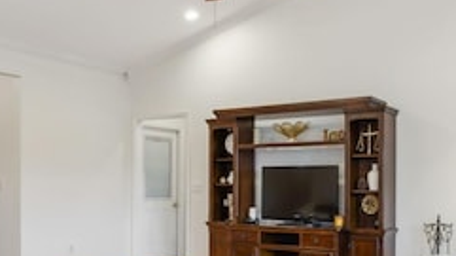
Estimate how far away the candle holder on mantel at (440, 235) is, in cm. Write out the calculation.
Edge pixels: (438, 215), (438, 255)
Physical size ~ 37.3 cm
Apparent size = 255 - 215 = 40 px
Focal length ~ 540 px
Distance from the camera = focal length * physical size / apparent size = 540 * 37.3 / 40 = 503.6 cm
